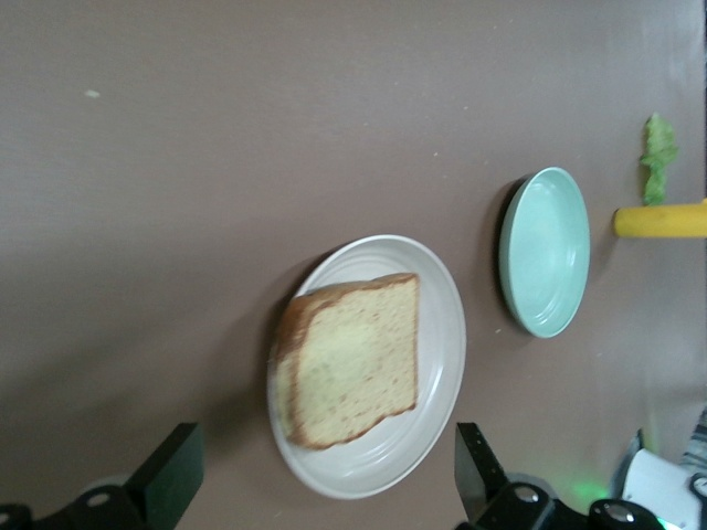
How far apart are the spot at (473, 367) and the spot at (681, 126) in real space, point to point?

Roughly 890 millimetres

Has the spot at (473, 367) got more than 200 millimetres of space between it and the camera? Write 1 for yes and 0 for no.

1

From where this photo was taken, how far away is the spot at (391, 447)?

Roughly 357 millimetres

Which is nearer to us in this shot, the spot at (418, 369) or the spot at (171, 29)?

The spot at (171, 29)

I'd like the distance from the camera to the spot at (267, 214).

Roughly 289 millimetres

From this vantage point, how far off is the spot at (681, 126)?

Roughly 953 millimetres

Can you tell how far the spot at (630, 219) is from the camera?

Roughly 686 millimetres

